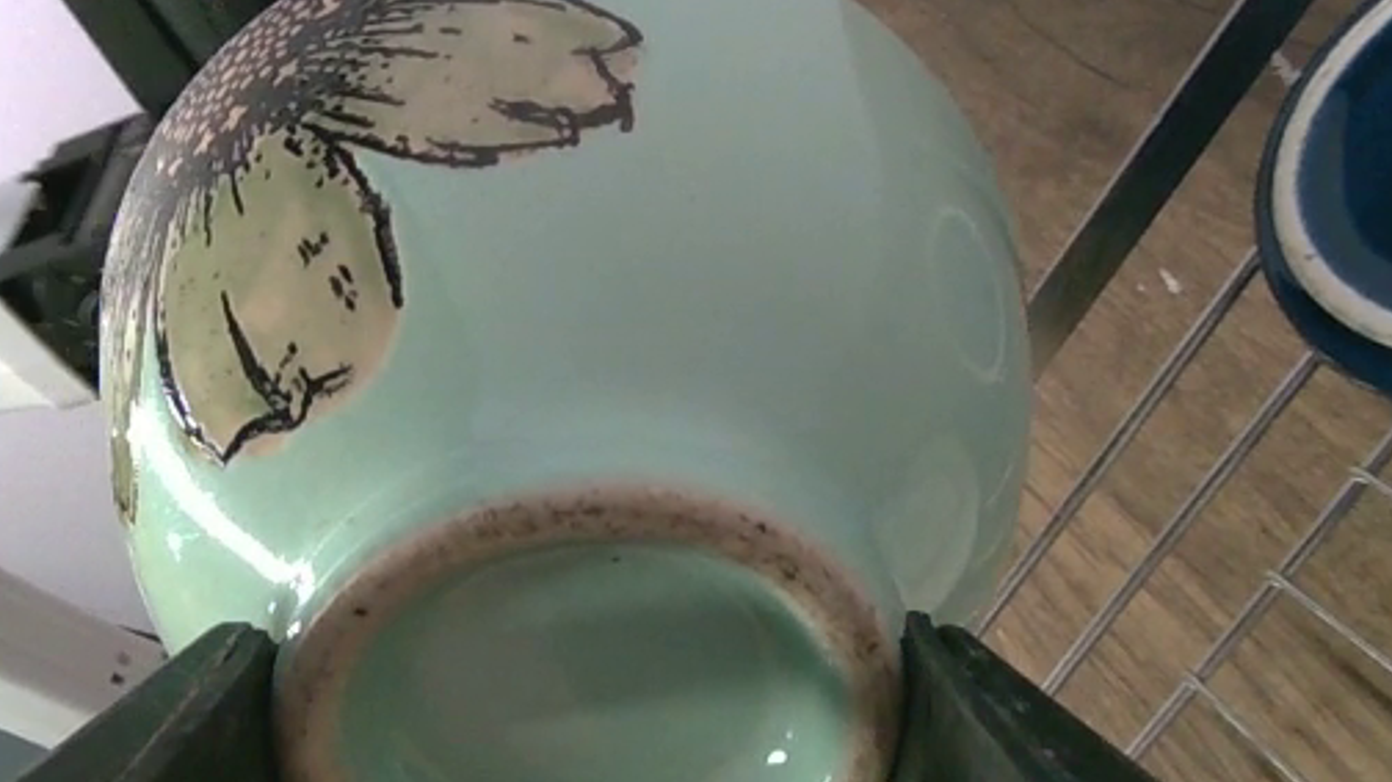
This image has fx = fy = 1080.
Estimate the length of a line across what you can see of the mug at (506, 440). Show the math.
Real size ≈ 9.3 cm
Edge pixels: (116, 492), (1028, 372)
Size in pixels = sqrt((1028 - 116)^2 + (492 - 372)^2) = 920 px
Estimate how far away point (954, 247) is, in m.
0.103
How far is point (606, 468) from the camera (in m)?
0.081
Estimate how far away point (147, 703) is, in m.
0.074
